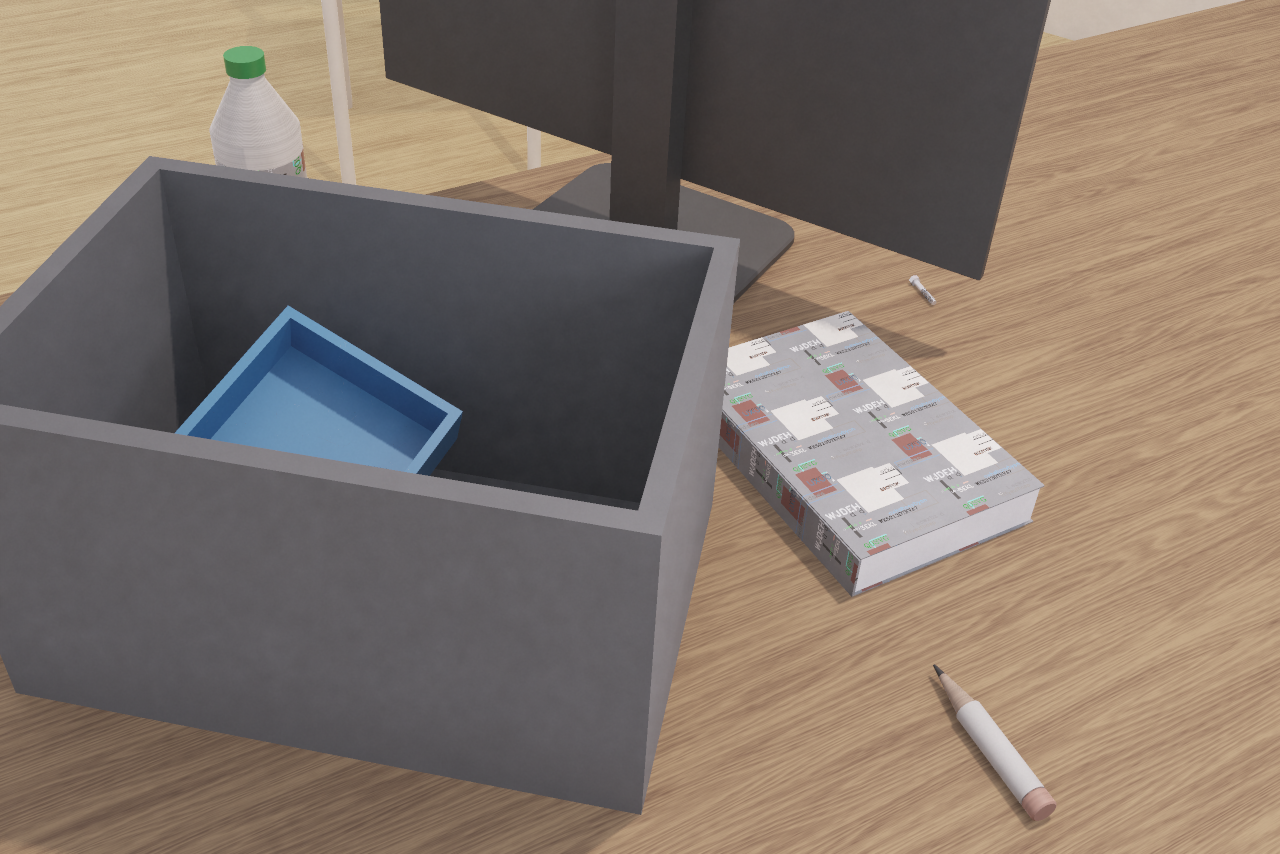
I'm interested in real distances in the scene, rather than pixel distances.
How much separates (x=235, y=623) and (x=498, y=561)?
6.64 inches

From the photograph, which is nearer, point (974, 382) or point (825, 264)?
point (974, 382)

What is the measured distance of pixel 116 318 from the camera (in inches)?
32.33

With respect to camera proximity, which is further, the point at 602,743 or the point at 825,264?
the point at 825,264

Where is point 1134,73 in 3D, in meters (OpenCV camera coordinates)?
(0.560, -0.400, 1.524)

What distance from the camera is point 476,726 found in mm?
733

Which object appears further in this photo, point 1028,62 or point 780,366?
point 780,366

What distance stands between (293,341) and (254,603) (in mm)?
223

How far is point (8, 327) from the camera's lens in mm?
714

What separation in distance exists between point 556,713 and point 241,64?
1.891 feet

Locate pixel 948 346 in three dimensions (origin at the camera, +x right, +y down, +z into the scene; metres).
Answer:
(0.254, -0.066, 1.108)

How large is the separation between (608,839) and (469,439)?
1.021ft

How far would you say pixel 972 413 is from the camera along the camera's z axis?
1.042 metres

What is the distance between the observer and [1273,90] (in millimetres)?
1505

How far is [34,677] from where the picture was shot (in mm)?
787

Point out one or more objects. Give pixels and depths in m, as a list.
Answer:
- marker [999,751]: 0.779 m
- monitor [753,109]: 1.078 m

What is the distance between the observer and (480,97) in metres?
1.227

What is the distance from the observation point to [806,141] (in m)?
1.068
